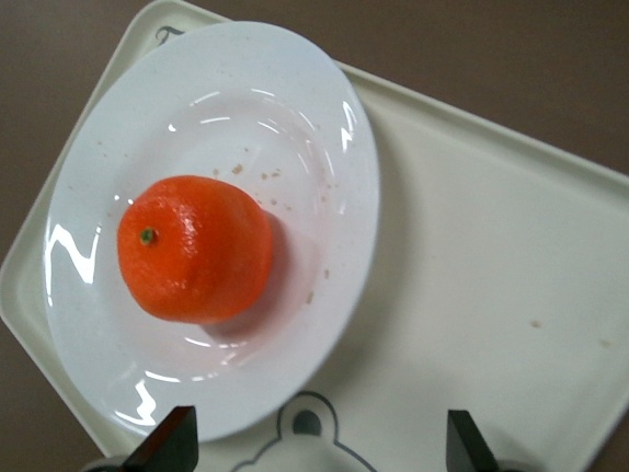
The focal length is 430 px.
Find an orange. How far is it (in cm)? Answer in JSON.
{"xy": [193, 236], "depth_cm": 18.4}
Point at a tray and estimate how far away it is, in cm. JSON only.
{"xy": [534, 285], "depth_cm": 18.3}
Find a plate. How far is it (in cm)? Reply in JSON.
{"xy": [237, 103], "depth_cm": 24.5}
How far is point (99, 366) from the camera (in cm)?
26.0
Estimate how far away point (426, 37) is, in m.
0.225
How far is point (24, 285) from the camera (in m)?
0.321
